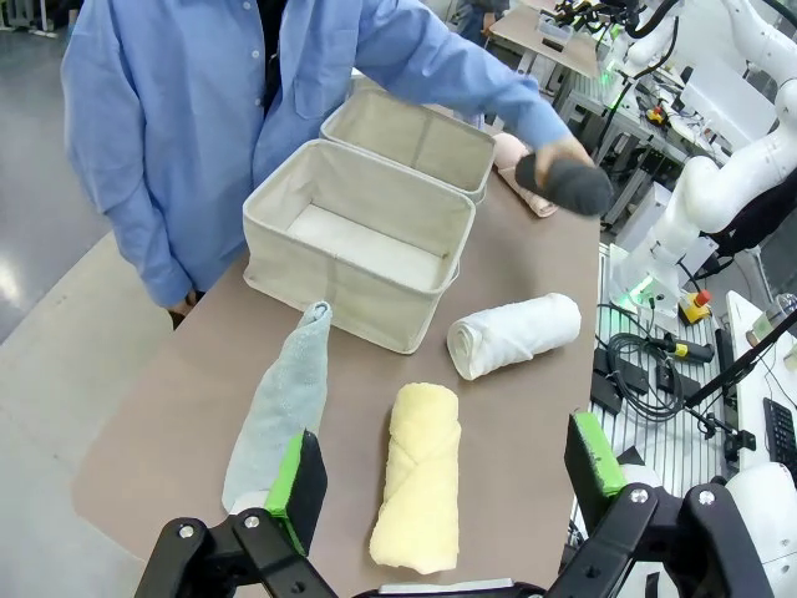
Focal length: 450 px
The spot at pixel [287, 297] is 1.9 cm above the table.
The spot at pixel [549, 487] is 0.0 cm above the table.
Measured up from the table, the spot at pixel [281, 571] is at 43.1 cm.
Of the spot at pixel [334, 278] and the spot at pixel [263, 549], the spot at pixel [263, 549] is higher.
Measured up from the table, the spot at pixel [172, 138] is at 19.1 cm.
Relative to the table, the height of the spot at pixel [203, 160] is 15.5 cm.
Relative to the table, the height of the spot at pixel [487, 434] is 0.0 cm.
